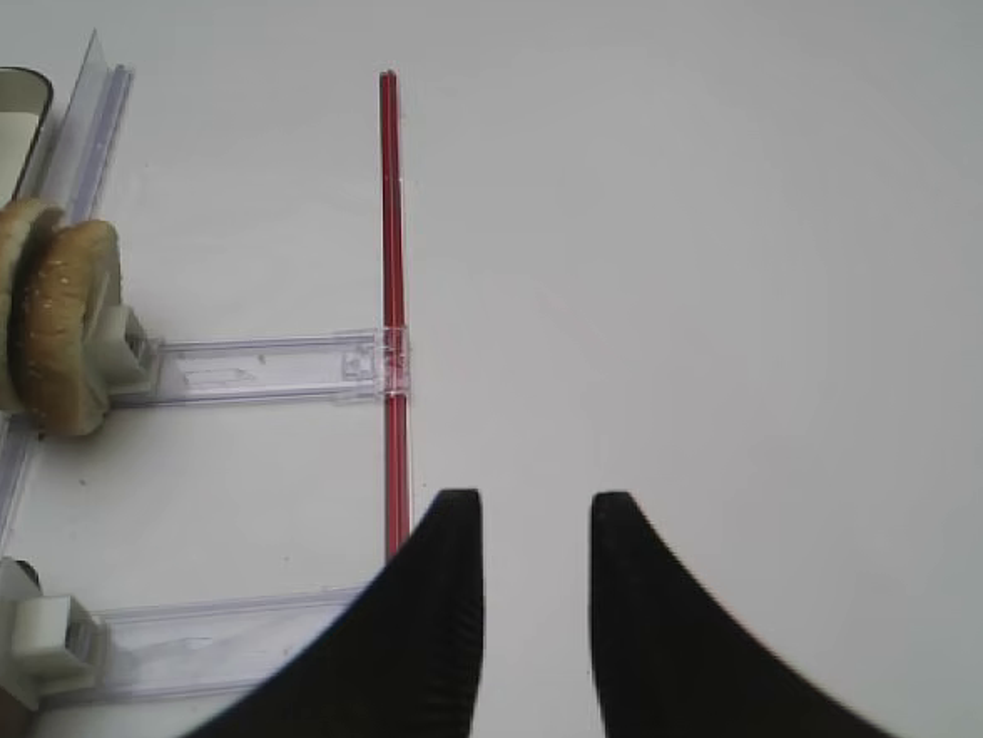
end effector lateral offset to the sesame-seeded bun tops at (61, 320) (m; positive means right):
-0.179
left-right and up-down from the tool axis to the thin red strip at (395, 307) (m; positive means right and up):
(-0.072, -0.072)
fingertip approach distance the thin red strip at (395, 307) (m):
0.301
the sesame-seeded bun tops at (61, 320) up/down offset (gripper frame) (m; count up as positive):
-0.037
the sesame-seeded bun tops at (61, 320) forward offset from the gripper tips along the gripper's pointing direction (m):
0.194
